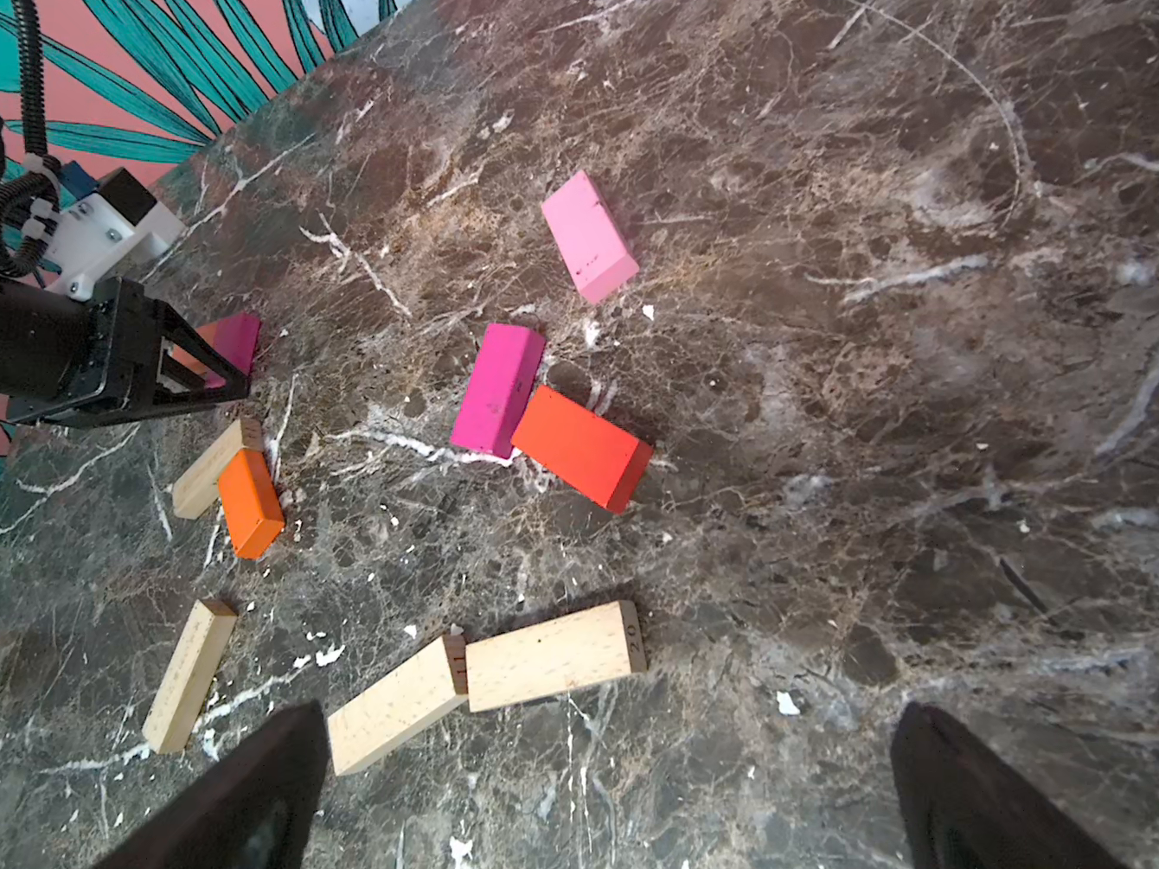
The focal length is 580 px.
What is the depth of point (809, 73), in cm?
26.4
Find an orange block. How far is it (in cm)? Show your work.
Location: (562, 437)
Edge pixels: (563, 480), (599, 417)
Size in the image = √((599 - 563)² + (480 - 417)²) = 73 px
True size ≈ 2.9 cm
Distance = focal length × true size / size in the image = 580 × 2.9 / 73 = 23.0 cm
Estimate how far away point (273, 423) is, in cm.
39.1
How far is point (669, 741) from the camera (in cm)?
21.0
